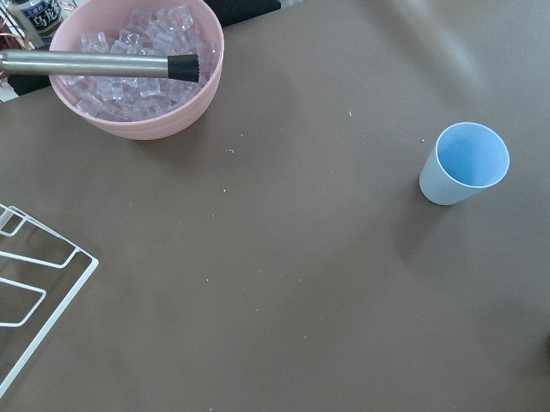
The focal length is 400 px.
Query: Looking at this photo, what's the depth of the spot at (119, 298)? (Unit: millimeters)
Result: The spot at (119, 298) sits about 451 mm away.
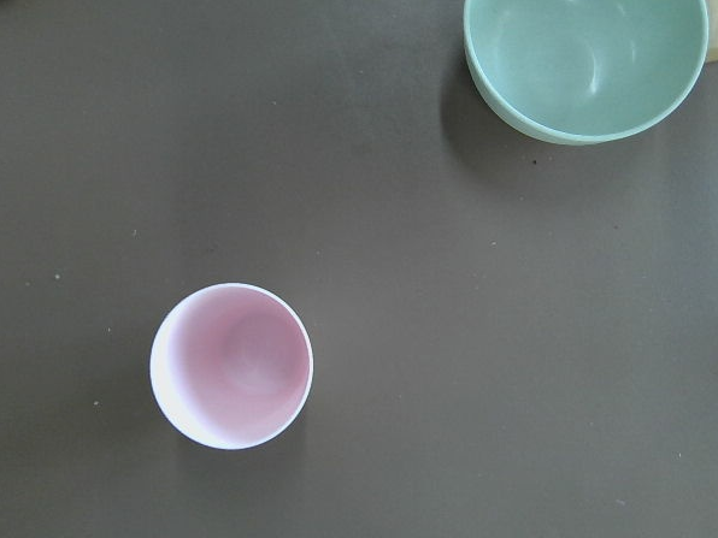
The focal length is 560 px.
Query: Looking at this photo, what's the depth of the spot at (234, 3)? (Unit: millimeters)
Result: The spot at (234, 3) sits about 360 mm away.
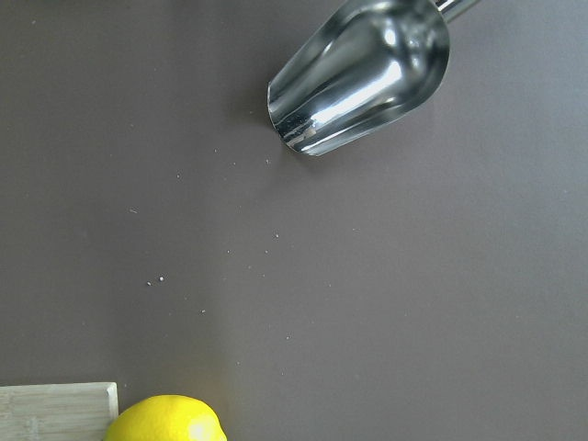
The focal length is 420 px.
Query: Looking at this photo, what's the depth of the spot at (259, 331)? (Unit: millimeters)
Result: The spot at (259, 331) sits about 361 mm away.
